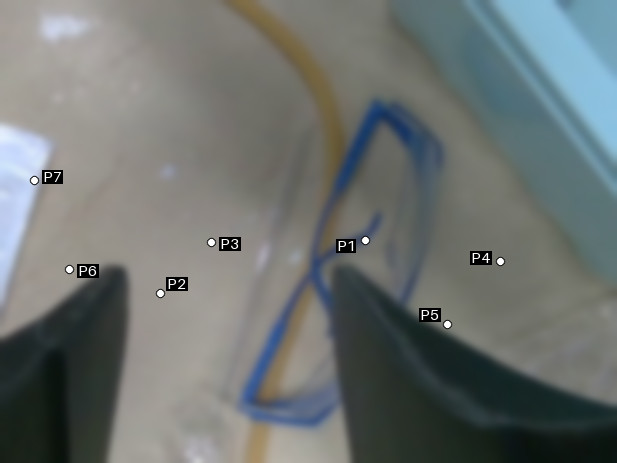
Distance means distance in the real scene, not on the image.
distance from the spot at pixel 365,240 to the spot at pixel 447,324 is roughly 52 mm
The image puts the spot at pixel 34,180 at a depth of 289 mm.
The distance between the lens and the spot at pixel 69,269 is 293 mm.
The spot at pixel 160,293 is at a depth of 294 mm.
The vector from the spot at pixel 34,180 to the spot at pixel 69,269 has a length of 46 mm.
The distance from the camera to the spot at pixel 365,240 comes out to 295 mm.
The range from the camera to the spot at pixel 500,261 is 297 mm.
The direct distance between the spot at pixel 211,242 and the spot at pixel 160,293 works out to 34 mm.
